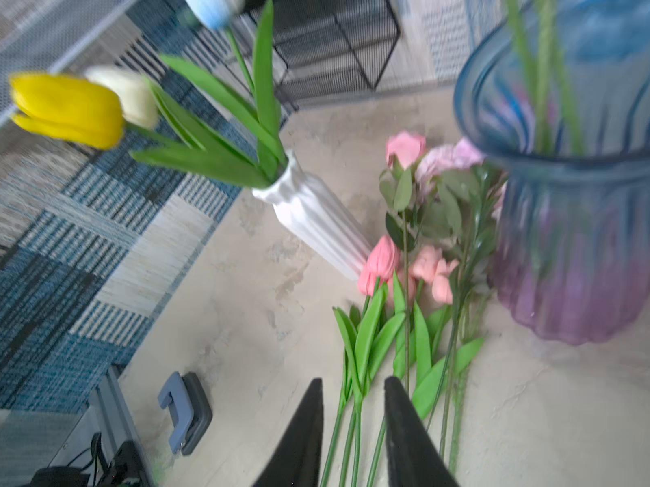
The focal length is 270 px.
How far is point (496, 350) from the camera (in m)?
0.267
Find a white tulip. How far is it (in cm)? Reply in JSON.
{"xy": [124, 82], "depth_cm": 18.8}
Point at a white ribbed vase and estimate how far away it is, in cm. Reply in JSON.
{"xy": [311, 212], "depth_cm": 27.3}
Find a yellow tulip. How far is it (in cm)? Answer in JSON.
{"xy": [73, 110], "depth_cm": 14.7}
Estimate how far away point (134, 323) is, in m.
0.627
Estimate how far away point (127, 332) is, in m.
0.621
